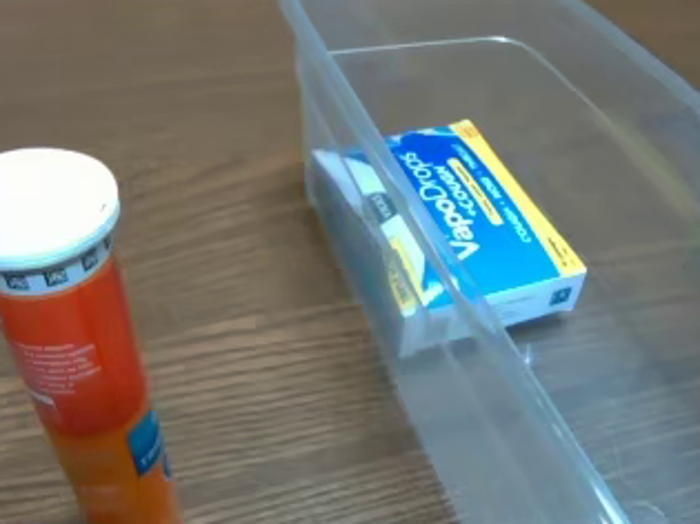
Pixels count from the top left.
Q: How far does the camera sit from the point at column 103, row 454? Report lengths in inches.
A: It's about 7in away.
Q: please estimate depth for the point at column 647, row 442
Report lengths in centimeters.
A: Close to 26cm.
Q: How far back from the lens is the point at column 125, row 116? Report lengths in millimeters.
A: The point at column 125, row 116 sits about 422mm away.
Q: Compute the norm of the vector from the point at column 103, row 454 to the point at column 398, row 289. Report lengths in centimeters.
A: That's roughly 11cm.
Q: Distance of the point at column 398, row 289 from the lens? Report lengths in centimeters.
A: I'd estimate 24cm.
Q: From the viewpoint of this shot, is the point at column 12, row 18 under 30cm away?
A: No.
